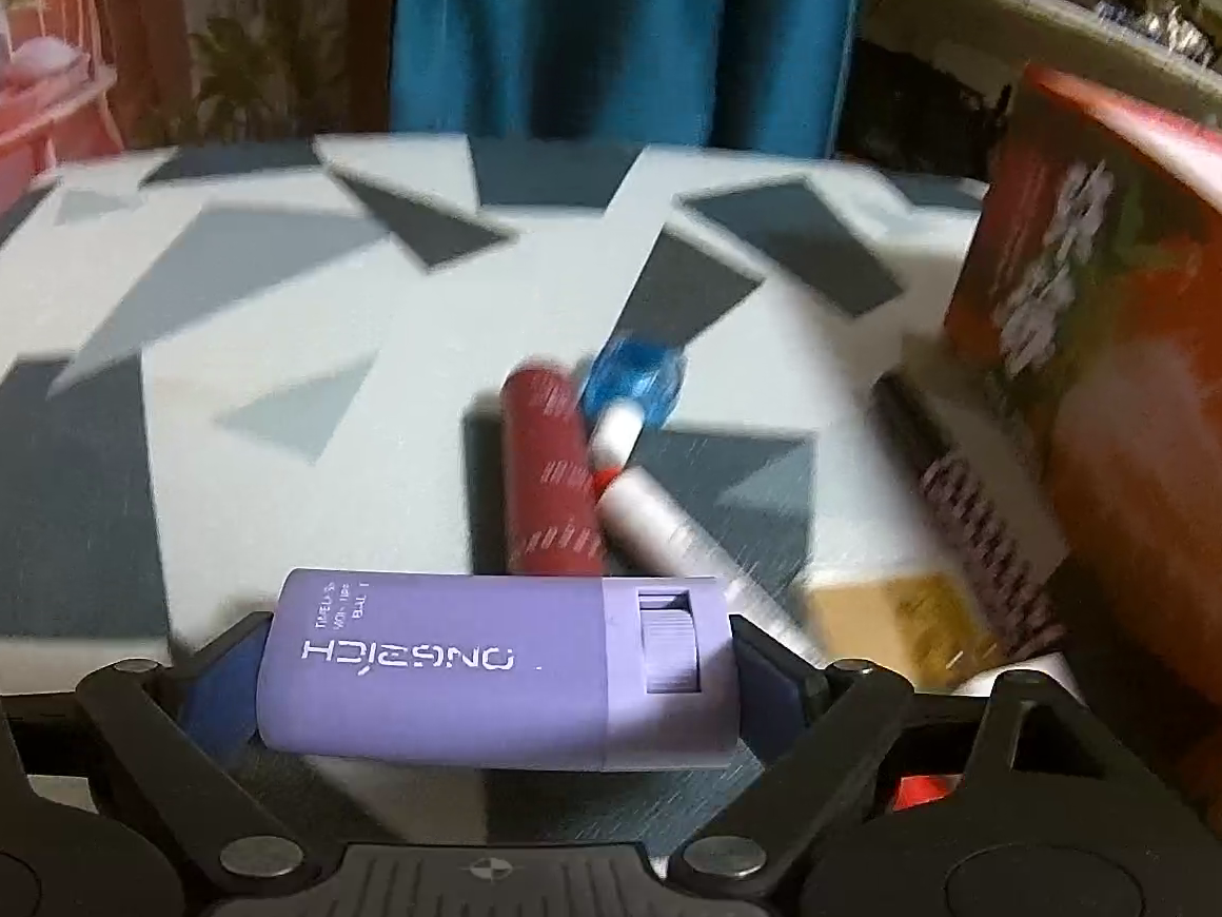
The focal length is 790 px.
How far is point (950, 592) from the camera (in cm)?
20.6
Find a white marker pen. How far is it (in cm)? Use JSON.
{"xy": [667, 528], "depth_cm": 20.7}
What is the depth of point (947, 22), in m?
0.932
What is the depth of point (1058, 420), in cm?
22.8
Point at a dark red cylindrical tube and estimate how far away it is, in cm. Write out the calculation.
Position in the image: (551, 486)
Opposite edges: (504, 473), (589, 467)
Size in the image = √((589 - 504)² + (473 - 467)²) = 85 px
Actual size ≈ 2.4 cm
Depth = focal length · actual size / size in the image = 790 · 2.4 / 85 = 22.3 cm
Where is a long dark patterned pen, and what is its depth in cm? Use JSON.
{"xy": [972, 507], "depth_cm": 21.4}
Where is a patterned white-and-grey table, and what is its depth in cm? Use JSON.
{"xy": [14, 465], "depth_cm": 23.6}
